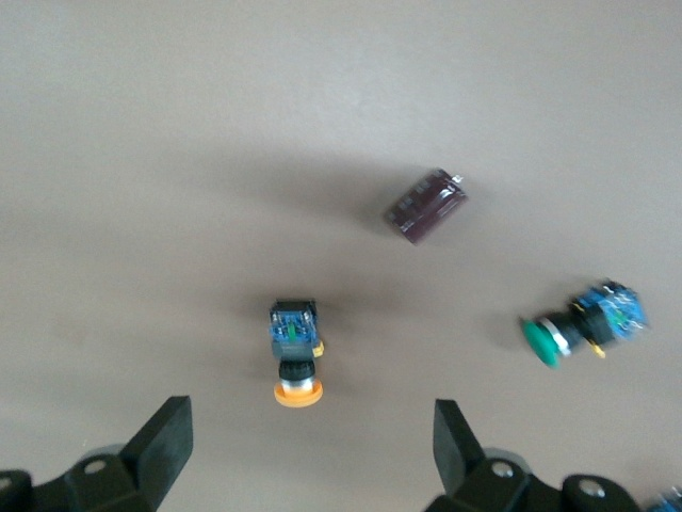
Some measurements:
* **point column 262, row 93 camera distance (inches):** 11.7
* **the green-capped button at column 580, row 325 depth value (inches):** 12.2
* **camera range to point column 236, row 464 (inches):** 15.2
* **point column 306, row 448 to the green-capped button at column 580, row 325 dist (inches):** 10.0
* **camera-to-point column 522, row 352 distance (inches):** 13.4
* **closer to camera (point column 306, row 448 vs point column 630, row 226):** point column 630, row 226
* **camera range to point column 616, row 394 (inches):** 13.6
